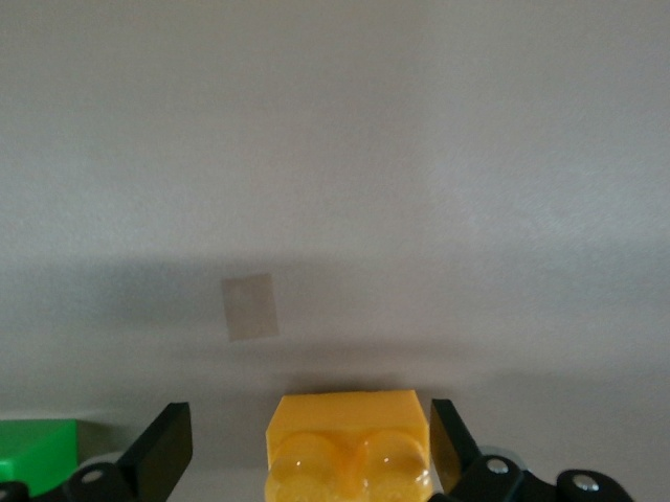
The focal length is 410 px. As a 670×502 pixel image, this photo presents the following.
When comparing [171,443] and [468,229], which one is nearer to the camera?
[171,443]

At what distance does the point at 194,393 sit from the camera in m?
0.19

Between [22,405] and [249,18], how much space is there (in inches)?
8.49

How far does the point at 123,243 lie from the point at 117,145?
0.153ft

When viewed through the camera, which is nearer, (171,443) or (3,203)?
(171,443)

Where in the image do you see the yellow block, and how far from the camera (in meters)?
[350,450], 0.155 meters

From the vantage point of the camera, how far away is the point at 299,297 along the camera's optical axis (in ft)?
0.63

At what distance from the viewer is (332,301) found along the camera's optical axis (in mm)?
192

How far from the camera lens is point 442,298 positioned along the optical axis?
0.19 m

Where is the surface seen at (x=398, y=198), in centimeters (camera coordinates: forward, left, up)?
(19.0, -2.8, 2.7)

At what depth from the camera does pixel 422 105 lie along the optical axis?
0.19 metres

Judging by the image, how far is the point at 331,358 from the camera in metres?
0.19

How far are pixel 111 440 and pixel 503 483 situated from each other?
18.2 centimetres

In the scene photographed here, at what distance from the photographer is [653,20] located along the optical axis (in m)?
0.19

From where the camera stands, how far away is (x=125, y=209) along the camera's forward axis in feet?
0.63

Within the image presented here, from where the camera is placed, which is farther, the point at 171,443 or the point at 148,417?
the point at 148,417

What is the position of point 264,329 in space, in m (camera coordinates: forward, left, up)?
(0.192, 0.035, -0.035)

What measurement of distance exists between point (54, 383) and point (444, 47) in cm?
24.6
